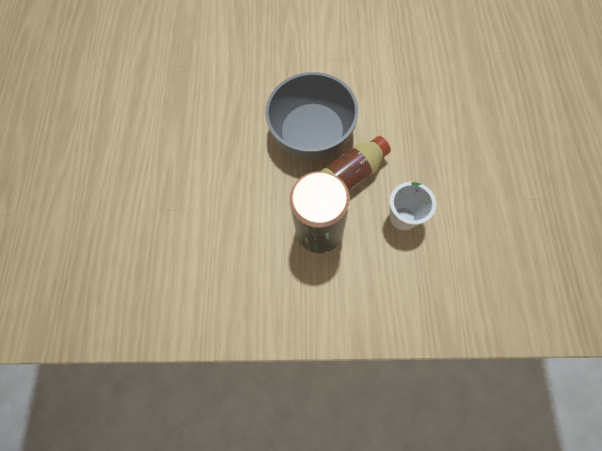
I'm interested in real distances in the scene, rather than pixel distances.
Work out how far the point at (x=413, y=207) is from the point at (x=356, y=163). 9.9 cm
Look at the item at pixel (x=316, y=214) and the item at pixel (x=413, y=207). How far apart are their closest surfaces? 5.7 cm
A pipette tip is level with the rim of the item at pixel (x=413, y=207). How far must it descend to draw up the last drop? 5.4 cm
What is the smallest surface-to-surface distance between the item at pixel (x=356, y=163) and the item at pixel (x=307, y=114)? 0.9 cm
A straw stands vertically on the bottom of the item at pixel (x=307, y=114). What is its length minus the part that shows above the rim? 4.8 cm
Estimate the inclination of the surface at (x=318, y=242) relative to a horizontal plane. 90°
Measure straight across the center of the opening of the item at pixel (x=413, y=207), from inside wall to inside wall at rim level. 4.7 cm
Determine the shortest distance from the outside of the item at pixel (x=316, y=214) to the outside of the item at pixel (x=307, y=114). 6.2 cm
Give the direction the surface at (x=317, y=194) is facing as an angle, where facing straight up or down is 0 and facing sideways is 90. 0°
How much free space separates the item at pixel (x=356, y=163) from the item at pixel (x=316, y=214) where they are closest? 1.0 cm
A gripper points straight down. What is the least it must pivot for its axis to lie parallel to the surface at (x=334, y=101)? 23°
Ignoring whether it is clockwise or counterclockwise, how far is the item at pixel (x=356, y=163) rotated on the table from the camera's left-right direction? 38°
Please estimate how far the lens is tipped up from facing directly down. 19°
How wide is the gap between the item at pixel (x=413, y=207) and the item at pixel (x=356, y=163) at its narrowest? 4.8 cm
